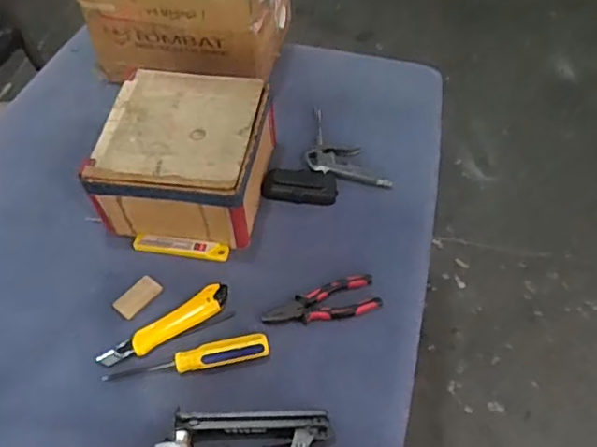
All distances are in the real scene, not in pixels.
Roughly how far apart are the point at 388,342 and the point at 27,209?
58.8 cm

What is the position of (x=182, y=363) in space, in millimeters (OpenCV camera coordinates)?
(-142, 170, 707)

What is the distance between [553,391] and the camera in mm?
1413

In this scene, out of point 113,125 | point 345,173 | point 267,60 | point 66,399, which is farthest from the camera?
point 267,60

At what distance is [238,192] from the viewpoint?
0.749 metres

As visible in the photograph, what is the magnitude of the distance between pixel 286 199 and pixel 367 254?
15.2 cm

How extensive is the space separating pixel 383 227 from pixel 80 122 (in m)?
0.579

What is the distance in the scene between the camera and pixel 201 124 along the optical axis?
813 mm

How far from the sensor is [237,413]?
672 mm

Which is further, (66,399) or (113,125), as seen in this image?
(113,125)

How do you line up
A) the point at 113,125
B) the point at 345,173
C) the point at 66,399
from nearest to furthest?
the point at 66,399
the point at 113,125
the point at 345,173

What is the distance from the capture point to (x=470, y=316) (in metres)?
1.622

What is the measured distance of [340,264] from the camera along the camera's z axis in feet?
2.712

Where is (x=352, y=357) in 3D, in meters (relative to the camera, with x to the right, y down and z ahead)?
(0.069, 0.172, 0.742)

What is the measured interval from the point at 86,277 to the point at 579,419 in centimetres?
116.9

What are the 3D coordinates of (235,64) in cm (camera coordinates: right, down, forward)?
(-10.8, -27.2, 99.6)

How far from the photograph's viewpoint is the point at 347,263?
0.826 metres

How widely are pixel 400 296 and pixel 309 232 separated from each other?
0.165 metres

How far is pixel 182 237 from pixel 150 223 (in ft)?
0.161

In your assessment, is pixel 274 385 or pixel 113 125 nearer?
pixel 274 385

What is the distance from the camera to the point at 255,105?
840 millimetres

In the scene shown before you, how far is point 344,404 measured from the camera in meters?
0.705
